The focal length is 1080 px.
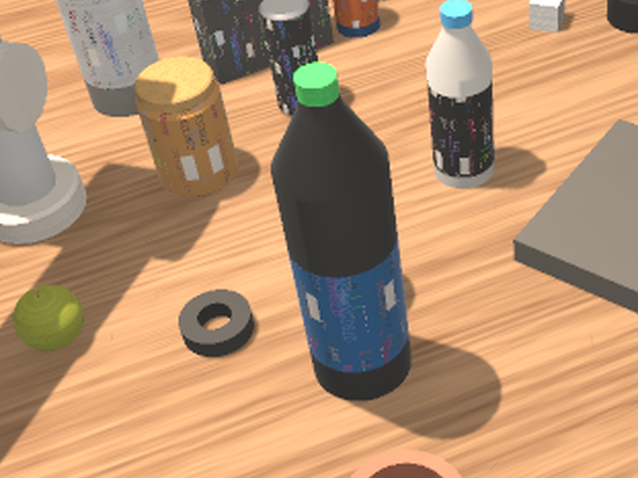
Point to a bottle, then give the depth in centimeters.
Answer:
[460,101], 103.6 centimeters

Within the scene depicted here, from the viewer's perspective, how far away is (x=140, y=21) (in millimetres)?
1221

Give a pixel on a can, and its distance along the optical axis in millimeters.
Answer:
(288, 42), 1163 millimeters

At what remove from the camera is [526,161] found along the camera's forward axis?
1.13 metres

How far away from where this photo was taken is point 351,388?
36.40 inches

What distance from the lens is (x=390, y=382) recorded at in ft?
3.05

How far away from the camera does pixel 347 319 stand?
2.827ft

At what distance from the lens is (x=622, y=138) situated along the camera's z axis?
1093mm

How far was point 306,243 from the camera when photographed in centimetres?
81.3

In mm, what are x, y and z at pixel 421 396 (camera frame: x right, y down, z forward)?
(89, 136, 930)

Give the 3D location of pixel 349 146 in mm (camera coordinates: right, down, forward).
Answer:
(22, -65, 769)

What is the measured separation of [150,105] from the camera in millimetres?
1080
